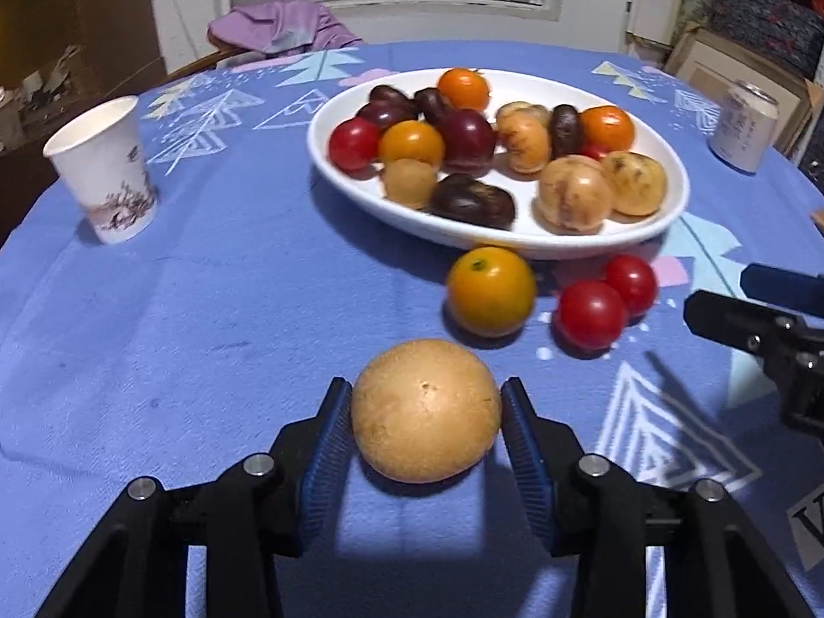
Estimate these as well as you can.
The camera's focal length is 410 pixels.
<question>I'd like to know the width of the tan fruit. Measure in centimeters.</question>
<answer>4.4 cm</answer>
<question>Identify the one closer to the camera: the tan fruit or the tablecloth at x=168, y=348.</question>
<answer>the tan fruit</answer>
